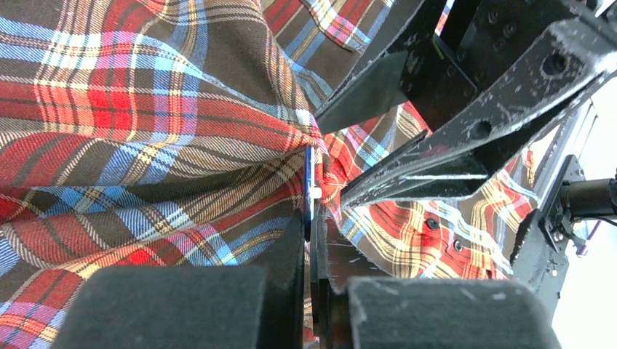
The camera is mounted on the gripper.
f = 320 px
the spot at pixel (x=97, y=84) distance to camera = 13.6 centimetres
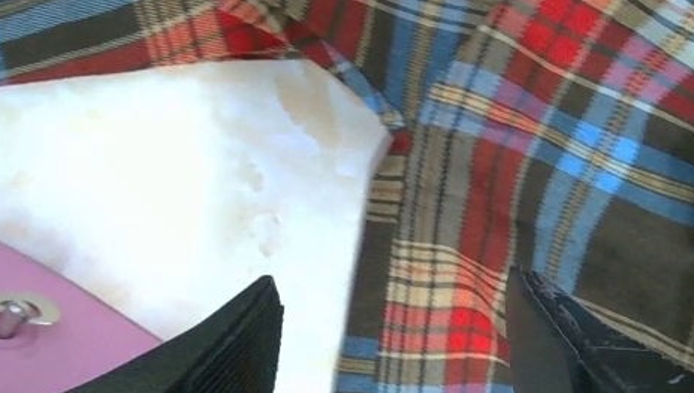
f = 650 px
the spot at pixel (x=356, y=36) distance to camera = 18.9 centimetres
